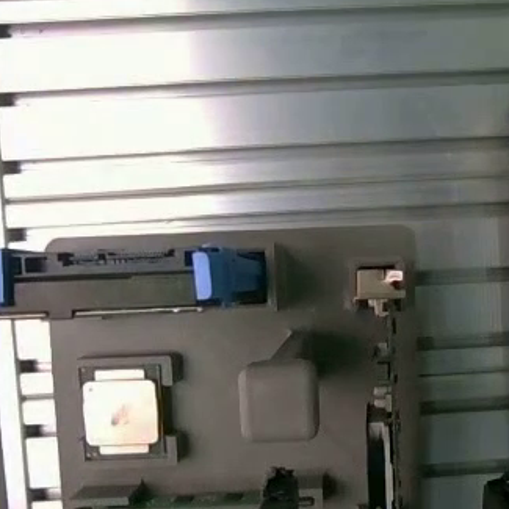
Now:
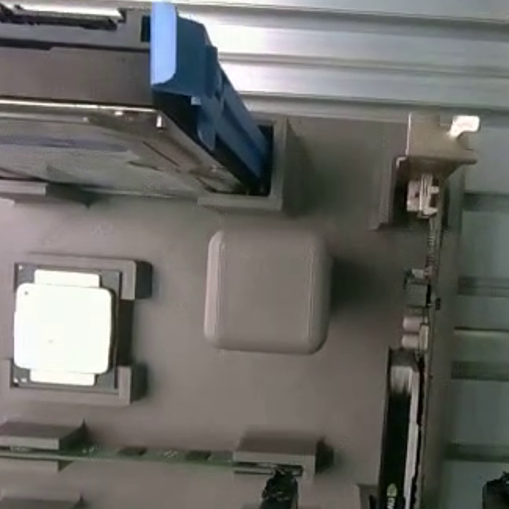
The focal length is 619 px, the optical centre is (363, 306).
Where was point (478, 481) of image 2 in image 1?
[450, 491]
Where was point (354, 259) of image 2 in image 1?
[335, 335]
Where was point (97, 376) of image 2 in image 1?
[151, 446]
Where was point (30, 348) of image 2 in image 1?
[98, 430]
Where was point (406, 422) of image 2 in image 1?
[383, 461]
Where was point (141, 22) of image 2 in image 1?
[184, 254]
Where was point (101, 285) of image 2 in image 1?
[146, 377]
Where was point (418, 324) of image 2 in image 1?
[384, 393]
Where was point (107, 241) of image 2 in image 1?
[145, 341]
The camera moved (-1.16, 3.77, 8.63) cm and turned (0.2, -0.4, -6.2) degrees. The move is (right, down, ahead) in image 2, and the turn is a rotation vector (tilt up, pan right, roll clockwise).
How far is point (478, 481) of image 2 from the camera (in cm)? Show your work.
Match in image 1: (450, 491)
Lens distortion: small
Corrected for the turn = (450, 491) rotated by (-0.2, 0.4, 6.2) degrees = (434, 502)
Shift in x = 434 - 478 = -44 px
Pixels from centre = 434 - 363 = 71 px
Depth = (focal length * move right - pixels from centre * move ahead) / shift = (619 * (-1.16) - 71 * 8.63) / (-44) = (-718.04 - 612.73) / (-44) = -1330.77 / (-44) = 30.2 cm
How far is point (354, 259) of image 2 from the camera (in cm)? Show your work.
Match in image 1: (335, 335)
Lens distortion: small
Corrected for the turn = (335, 335) rotated by (-0.2, 0.4, 6.2) degrees = (336, 334)
Shift in y = 334 - 259 = 75 px
Pixels from centre = 334 - 306 = 28 px
Depth = (focal length * move down - pixels from centre * move ahead) / shift = (619 * 3.77 - 28 * 8.63) / 75 = (2333.63 - 241.64) / 75 = 2091.99 / 75 = 27.9 cm
